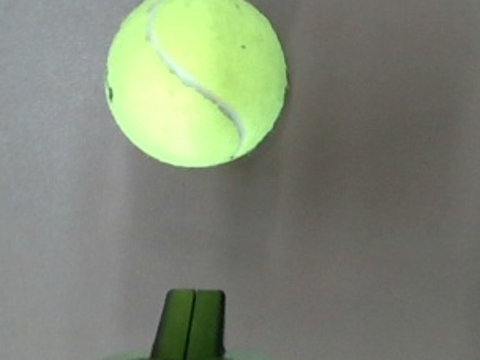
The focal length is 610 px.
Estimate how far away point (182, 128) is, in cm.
21.9
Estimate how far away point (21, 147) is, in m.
0.254
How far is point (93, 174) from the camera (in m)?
0.257
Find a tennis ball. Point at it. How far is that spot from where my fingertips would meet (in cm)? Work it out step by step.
Where the fingertips would meet: pixel (193, 325), depth ≈ 16.4 cm
Tennis ball: pixel (198, 70), depth ≈ 21.6 cm
Forward = object depth - fingertip depth = 21.6 - 16.4 = 5.2 cm
Right of the fingertips ≈ -0.2 cm
Down from the fingertips ≈ -7.0 cm
Straight-line distance = √(forward² + right² + down²) = √(5.2² + (-0.2)² + (-7.0)²) = 8.7 cm
